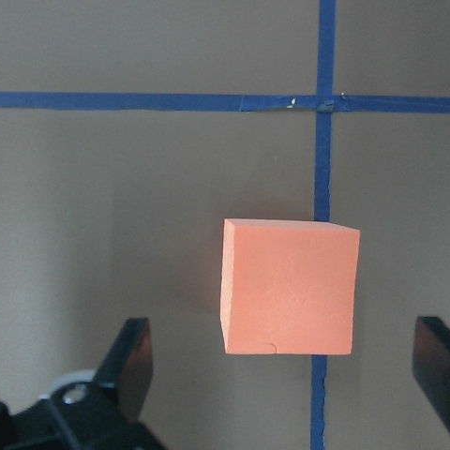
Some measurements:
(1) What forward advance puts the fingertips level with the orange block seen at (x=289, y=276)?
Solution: 4.9 centimetres
